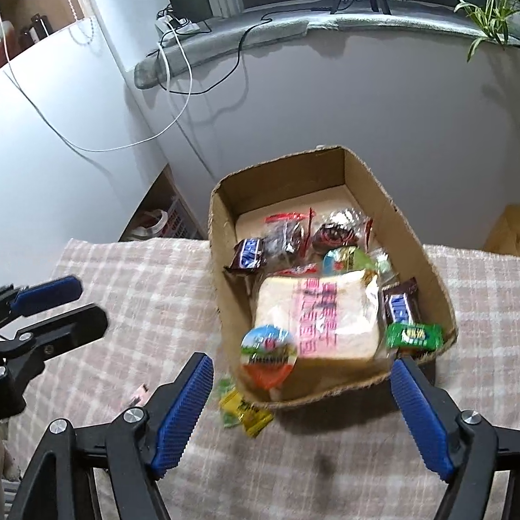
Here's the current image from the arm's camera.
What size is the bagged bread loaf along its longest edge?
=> around 0.102 m
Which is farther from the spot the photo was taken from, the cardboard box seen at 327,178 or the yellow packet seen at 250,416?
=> The cardboard box lies farther out.
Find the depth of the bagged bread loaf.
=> That's 0.225 m.
